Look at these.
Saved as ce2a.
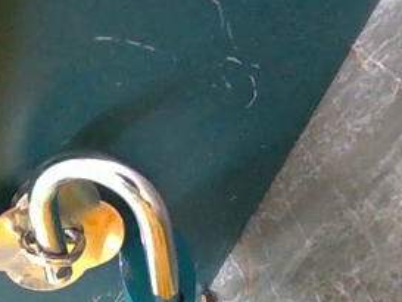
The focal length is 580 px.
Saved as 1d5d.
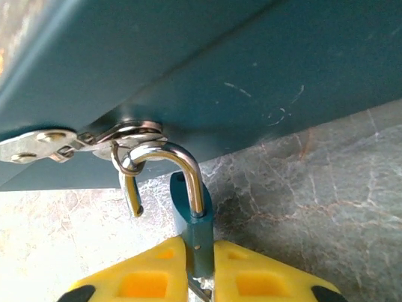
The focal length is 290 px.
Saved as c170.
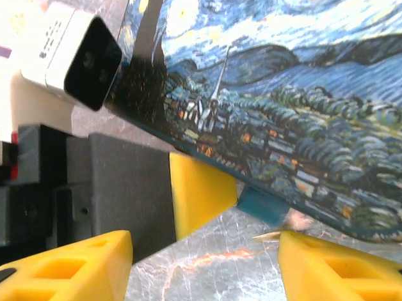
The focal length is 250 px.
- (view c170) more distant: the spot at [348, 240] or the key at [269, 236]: The key at [269, 236]
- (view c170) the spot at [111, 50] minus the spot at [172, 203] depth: 1.5 inches
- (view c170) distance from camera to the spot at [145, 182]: 3.9 inches
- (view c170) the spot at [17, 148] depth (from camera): 3.9 inches
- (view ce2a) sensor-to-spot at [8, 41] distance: 2.6 inches
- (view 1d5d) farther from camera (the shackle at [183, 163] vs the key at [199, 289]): The key
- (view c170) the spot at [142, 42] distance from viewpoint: 5.5 inches
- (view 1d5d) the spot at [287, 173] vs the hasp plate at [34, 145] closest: The hasp plate at [34, 145]
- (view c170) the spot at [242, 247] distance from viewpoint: 6.6 inches
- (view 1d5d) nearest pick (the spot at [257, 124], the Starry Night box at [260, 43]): The Starry Night box at [260, 43]
